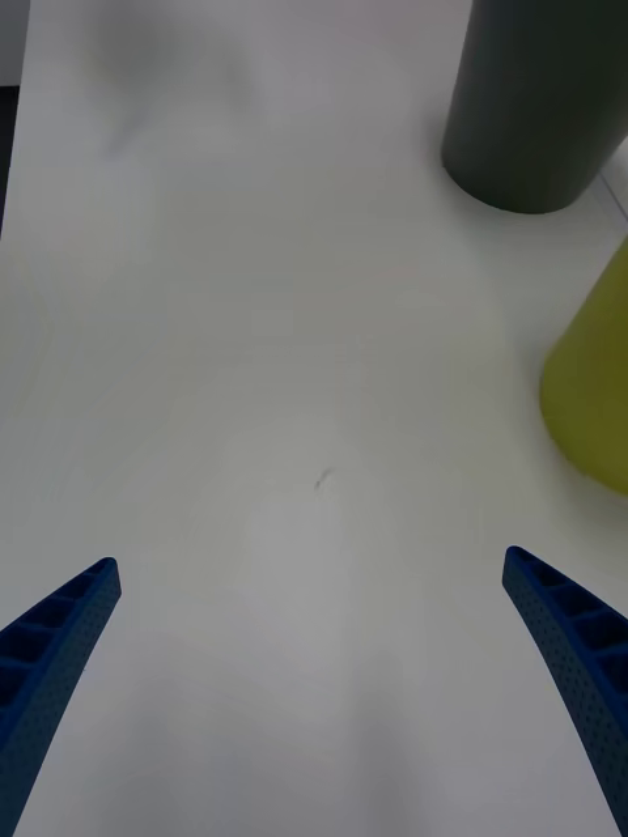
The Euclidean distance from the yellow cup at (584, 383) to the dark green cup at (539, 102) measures 238 mm.
